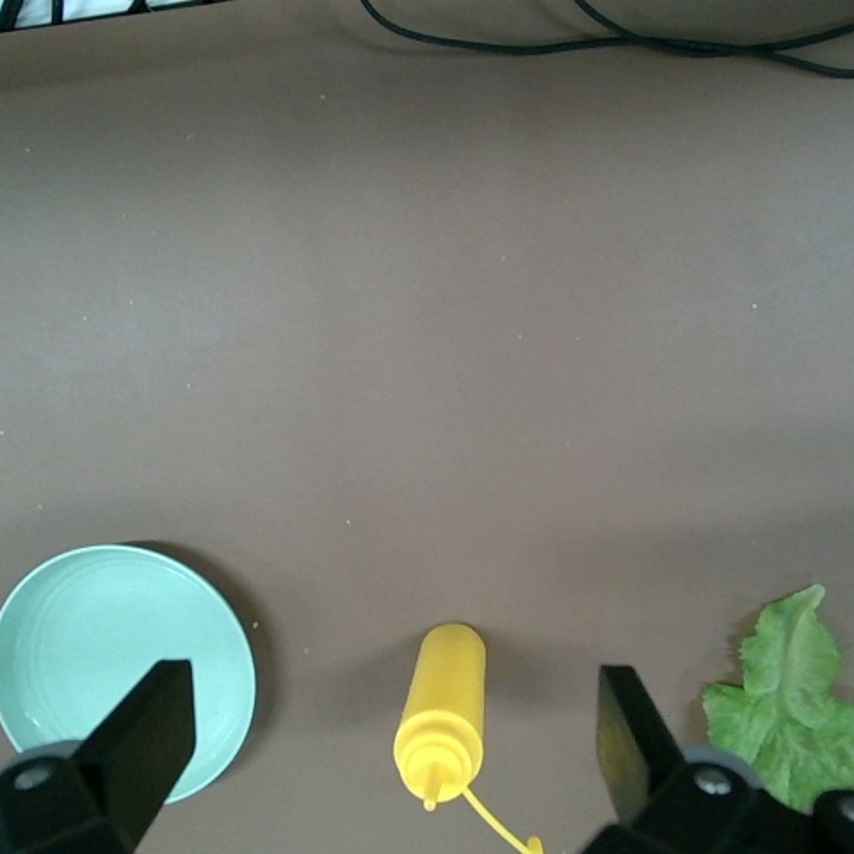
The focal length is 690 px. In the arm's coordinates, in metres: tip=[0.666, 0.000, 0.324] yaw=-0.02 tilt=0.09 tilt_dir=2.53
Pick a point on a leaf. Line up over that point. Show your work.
Leaf: at (805, 739)
Spot straight below the gripper: (463, 483)
Offset right in the image: about 0.239 m
Offset up in the image: about -0.181 m
Image right, in the arm's axes = (cos(yaw), sin(yaw)) = (cos(-0.02), sin(-0.02)) = (1.000, -0.020)
Image up, in the arm's axes = (-sin(yaw), cos(yaw)) = (0.020, 1.000)
Move = offset right * image right + offset up * image up = 0.239 * (1.000, -0.020) + (-0.181) * (0.020, 1.000) = (0.235, -0.186) m
New position = tip + move = (0.666, 0.000) + (0.235, -0.186) = (0.901, -0.186) m
Distance to move = sqrt(0.235^2 + (-0.186)^2) = 0.300 m
Already lined up (within 0.02 m)? 0.300 >= 0.02, so no
